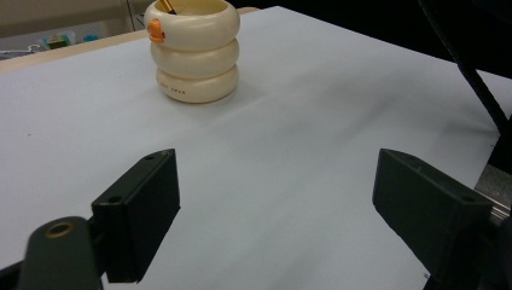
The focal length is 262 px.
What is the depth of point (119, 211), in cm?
6.2
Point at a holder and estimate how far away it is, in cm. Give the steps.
Location: (194, 51)
Edges: (151, 51), (238, 51)
Apparent span = 238 - 151 = 87 px
True span ≈ 9.5 cm
Distance = focal length · true span / apparent span = 262 · 9.5 / 87 = 28.6 cm
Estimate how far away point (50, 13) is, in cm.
126.2
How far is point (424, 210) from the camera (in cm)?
7.6
